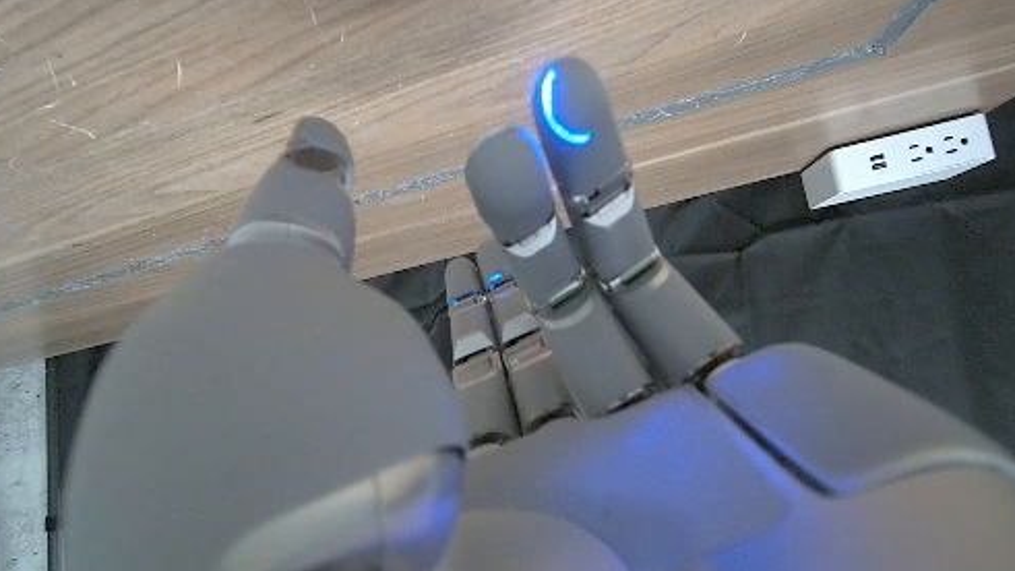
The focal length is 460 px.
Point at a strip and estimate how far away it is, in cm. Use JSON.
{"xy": [896, 149], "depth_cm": 46.2}
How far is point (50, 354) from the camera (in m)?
0.770
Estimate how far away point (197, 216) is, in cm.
34.7
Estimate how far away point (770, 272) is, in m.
0.574
